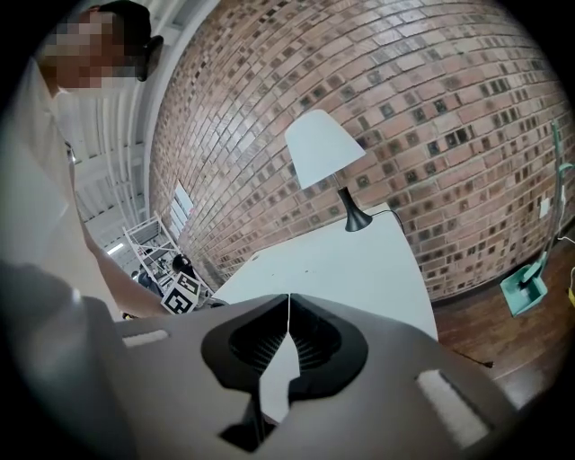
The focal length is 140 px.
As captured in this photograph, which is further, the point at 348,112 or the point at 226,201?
the point at 226,201

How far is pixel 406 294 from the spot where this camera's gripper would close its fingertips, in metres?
0.189

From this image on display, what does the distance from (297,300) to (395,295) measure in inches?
6.87

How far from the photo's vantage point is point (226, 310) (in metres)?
0.072

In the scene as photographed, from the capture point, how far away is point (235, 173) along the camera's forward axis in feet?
2.254

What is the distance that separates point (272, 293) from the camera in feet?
1.185

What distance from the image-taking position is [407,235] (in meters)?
0.447

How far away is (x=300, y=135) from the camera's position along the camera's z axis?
30.7 cm

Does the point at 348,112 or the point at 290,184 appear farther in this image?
the point at 290,184

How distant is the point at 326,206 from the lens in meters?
0.557

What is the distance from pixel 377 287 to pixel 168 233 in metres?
2.726

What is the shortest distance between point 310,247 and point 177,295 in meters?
0.421

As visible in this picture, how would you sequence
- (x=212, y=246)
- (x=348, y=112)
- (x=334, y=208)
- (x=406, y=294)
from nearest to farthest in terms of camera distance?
(x=406, y=294) → (x=348, y=112) → (x=334, y=208) → (x=212, y=246)

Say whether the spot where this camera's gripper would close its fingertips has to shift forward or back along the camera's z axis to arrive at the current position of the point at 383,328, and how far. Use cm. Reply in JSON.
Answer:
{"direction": "back", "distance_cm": 5.5}

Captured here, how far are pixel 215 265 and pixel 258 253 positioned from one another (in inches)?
36.42

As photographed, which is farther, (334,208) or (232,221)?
(232,221)

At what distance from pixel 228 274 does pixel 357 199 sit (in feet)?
4.646

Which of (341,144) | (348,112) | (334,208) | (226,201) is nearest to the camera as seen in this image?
(341,144)

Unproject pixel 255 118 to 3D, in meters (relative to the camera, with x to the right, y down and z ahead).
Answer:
(-0.146, -0.489, 0.496)

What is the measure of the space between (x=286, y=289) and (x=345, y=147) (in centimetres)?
38.8

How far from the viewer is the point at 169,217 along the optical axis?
1.546m

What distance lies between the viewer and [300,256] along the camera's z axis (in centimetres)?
47.3

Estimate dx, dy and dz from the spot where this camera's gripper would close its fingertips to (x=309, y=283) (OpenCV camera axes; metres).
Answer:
(0.058, 0.083, 0.206)

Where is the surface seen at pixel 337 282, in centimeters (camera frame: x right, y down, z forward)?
(10.2, 11.5, 26.2)

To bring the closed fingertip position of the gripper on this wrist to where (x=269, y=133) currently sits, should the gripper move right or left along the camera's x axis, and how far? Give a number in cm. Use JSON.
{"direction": "left", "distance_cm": 7.2}

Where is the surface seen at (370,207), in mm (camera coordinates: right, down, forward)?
(319, -80, 474)

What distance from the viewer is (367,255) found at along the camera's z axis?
27.7 centimetres
